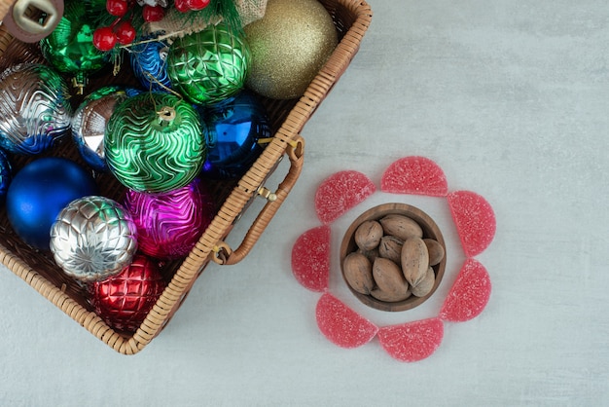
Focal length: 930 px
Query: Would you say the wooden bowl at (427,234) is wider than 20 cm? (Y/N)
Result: N
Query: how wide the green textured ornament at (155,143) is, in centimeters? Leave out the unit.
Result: 7.0
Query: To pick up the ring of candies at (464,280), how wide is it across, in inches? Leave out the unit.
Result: 6.4
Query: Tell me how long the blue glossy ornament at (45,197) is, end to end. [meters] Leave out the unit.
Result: 0.066
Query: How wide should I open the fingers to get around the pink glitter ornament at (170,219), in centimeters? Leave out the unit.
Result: 6.0
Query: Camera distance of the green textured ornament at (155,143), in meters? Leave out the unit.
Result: 0.628
